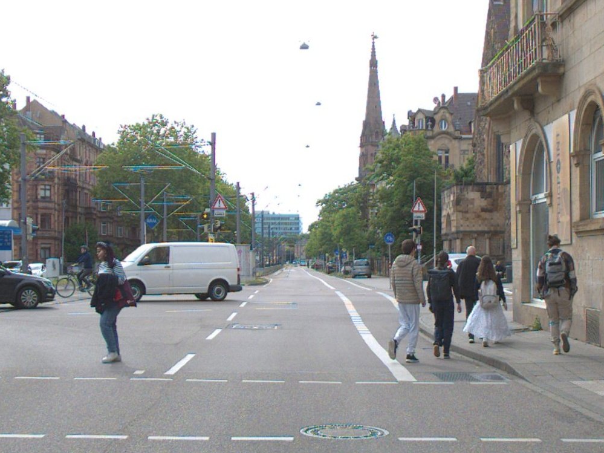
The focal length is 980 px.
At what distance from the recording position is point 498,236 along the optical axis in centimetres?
7235

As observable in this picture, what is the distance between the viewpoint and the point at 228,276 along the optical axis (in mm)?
34031

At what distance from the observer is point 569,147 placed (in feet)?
56.8

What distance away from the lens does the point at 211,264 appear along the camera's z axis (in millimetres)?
33841

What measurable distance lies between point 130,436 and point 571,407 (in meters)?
4.52

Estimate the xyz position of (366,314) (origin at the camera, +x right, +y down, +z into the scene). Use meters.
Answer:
(1.81, 2.35, 27.38)

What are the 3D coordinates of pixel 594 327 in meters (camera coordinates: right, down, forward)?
(4.83, 1.59, 16.02)

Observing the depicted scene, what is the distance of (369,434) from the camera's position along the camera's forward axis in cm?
831

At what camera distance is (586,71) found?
1637 cm

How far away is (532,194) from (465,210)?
5149 centimetres

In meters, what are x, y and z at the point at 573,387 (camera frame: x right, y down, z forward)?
(3.21, 1.82, 11.47)

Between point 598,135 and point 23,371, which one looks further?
point 598,135

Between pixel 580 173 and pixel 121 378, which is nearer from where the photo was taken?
pixel 121 378

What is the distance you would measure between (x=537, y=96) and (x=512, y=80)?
2.16ft

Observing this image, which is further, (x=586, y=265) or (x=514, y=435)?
(x=586, y=265)

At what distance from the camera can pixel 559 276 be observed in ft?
47.2

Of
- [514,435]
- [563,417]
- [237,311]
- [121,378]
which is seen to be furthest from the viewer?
[237,311]

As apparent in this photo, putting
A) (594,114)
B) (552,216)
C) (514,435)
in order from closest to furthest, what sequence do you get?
(514,435)
(594,114)
(552,216)

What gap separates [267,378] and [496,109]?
37.8ft

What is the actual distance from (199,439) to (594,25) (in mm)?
10761

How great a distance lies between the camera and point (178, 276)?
33.3 m

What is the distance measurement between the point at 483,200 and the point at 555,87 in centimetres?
5488

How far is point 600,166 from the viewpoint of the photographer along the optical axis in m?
16.7
